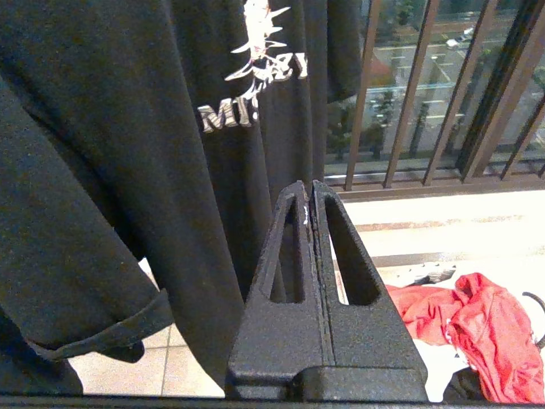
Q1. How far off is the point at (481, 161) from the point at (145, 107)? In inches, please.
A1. approximately 45.6 in

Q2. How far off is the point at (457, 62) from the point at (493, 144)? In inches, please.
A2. approximately 12.3 in

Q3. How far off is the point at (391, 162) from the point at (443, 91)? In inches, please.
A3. approximately 9.6 in

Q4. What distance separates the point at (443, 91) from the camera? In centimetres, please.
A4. approximately 97.6 cm

